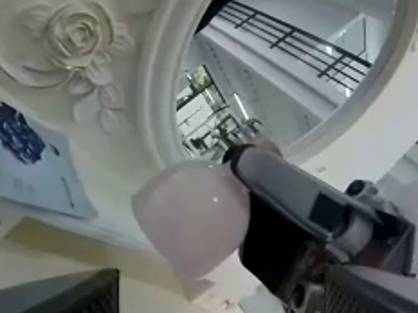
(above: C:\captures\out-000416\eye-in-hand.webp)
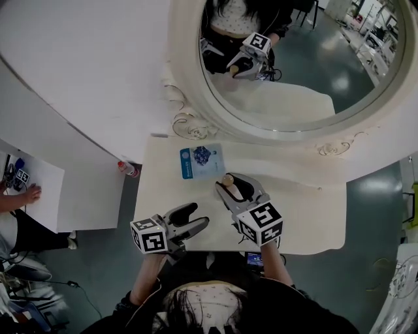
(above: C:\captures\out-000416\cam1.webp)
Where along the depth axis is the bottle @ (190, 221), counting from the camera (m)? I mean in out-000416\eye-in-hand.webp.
Around 0.158 m.
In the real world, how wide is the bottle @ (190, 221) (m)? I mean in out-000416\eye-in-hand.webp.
Around 0.069 m.
